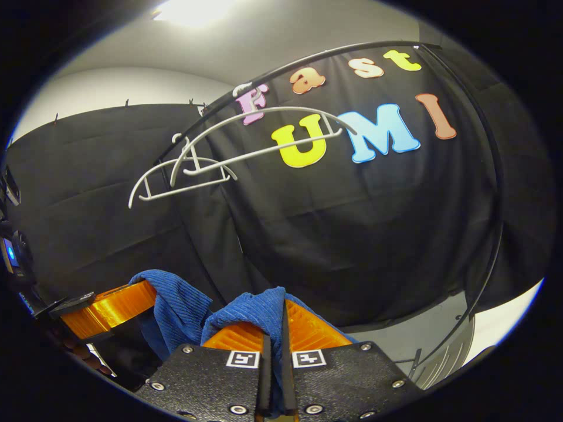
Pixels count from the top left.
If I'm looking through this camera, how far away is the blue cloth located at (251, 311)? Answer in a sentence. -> The distance between the lens and the blue cloth located at (251, 311) is 110mm.
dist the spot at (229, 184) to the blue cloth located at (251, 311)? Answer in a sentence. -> The segment joining the spot at (229, 184) and the blue cloth located at (251, 311) has a length of 1145mm.
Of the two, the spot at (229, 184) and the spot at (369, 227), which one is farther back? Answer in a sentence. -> When the spot at (229, 184) and the spot at (369, 227) are compared by camera distance, the farther is the spot at (229, 184).
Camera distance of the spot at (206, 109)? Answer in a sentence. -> The spot at (206, 109) has a depth from the camera of 1236mm.
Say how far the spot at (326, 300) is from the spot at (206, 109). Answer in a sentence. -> As the crow flies, the spot at (326, 300) to the spot at (206, 109) is 1784mm.
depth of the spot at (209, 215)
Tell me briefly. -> Measured from the camera, the spot at (209, 215) is 1066mm away.
